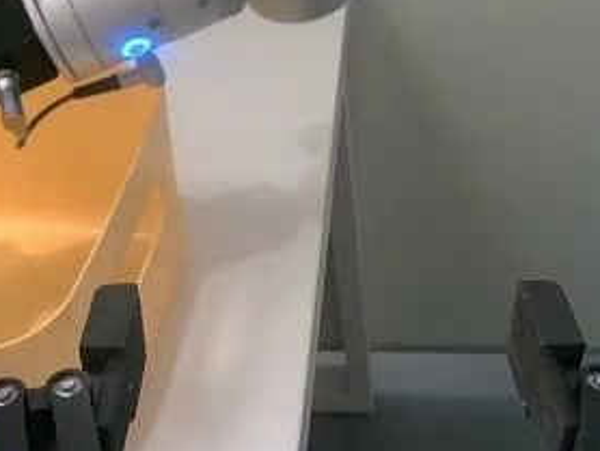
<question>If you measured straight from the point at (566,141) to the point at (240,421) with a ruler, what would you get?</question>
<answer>My estimate is 62.7 cm.</answer>
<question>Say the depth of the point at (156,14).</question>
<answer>36.0 cm or so.</answer>
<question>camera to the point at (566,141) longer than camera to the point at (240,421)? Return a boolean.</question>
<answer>True</answer>
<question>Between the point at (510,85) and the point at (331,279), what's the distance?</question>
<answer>~32.5 cm</answer>
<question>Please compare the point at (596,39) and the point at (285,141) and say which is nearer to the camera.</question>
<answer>The point at (285,141) is nearer the lens.</answer>
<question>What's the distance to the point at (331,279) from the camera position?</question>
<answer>I'd estimate 104.7 cm.</answer>
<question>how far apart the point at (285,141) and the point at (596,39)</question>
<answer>approx 41.7 cm</answer>
